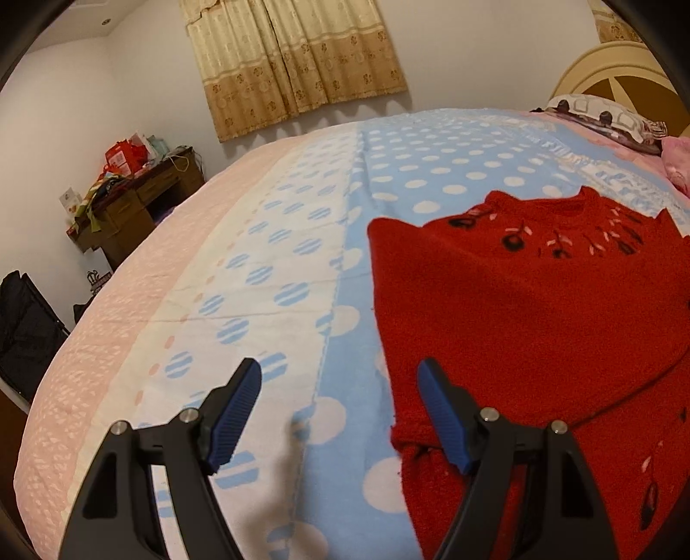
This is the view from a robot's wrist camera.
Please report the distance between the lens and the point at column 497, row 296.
0.134 m
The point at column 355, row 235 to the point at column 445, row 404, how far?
0.203 m
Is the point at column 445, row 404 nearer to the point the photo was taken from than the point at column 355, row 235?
yes
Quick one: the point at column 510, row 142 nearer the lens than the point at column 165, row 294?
no
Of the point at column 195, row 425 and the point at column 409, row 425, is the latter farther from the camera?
yes
